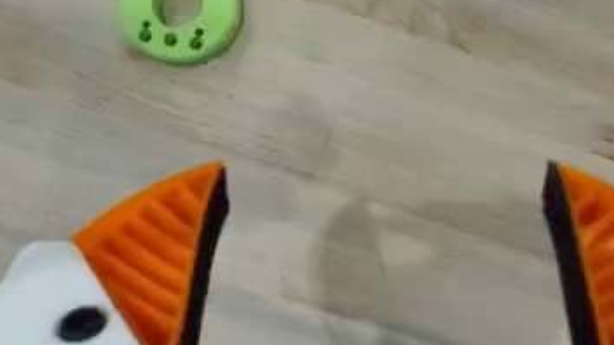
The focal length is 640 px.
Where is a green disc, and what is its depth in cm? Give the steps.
Position in the image: (187, 42)
Edge pixels: (119, 6), (241, 6)
Size in the image = 241 - 119 = 122 px
True size: about 9.1 cm
Depth = focal length * true size / size in the image = 640 * 9.1 / 122 = 47.7 cm
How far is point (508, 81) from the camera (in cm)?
51.4
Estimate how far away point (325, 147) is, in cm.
50.1
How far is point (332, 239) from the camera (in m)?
0.495
